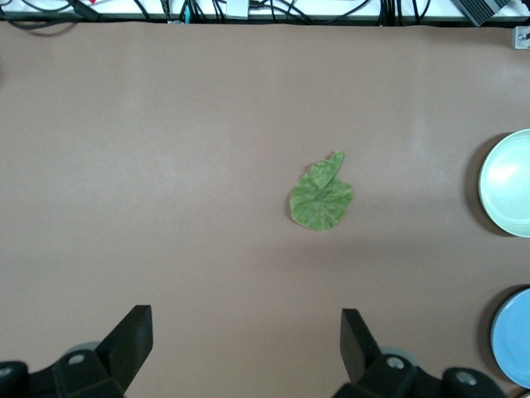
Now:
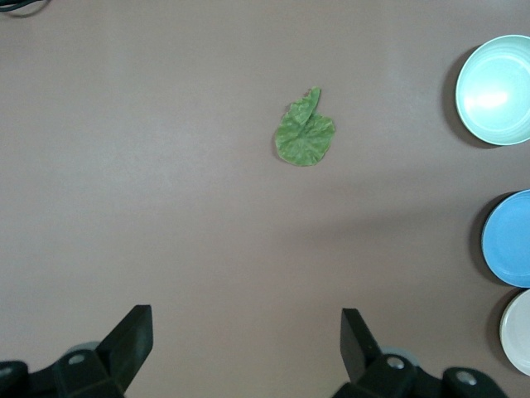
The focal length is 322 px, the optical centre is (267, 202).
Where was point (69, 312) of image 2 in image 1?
[35, 356]
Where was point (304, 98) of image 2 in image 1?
[326, 161]
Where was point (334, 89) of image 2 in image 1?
[358, 156]
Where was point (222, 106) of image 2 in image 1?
[239, 156]
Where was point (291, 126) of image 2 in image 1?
[308, 187]
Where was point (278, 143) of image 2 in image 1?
[293, 204]
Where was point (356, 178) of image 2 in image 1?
[369, 250]
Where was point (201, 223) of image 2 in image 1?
[199, 276]
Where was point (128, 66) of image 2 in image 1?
[147, 101]
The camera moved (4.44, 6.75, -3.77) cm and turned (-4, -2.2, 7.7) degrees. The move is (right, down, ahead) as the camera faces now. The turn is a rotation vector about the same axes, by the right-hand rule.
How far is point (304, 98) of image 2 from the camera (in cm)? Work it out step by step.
Same point in image 1: (326, 161)
Lens distortion: small
Without the rotation = (326, 161) rotated by (4, 2.2, -7.7) degrees = (332, 129)
Shift in y = 129 − 98 = 31 px
Pixels from centre = 129 − 202 = -73 px
Depth = (focal length × move down − pixels from centre × move ahead) / shift = (322 × 6.75 − (-73) × (-3.77)) / 31 = (2173.5 − 275.21) / 31 = 1898.29 / 31 = 61.2 cm
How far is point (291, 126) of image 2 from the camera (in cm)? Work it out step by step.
Same point in image 1: (308, 187)
Lens distortion: small
Without the rotation = (308, 187) rotated by (4, 2.2, -7.7) degrees = (317, 158)
Shift in y = 158 − 126 = 32 px
Pixels from centre = 158 − 202 = -44 px
Depth = (focal length × move down − pixels from centre × move ahead) / shift = (322 × 6.75 − (-44) × (-3.77)) / 32 = (2173.5 − 165.88) / 32 = 2007.62 / 32 = 62.7 cm
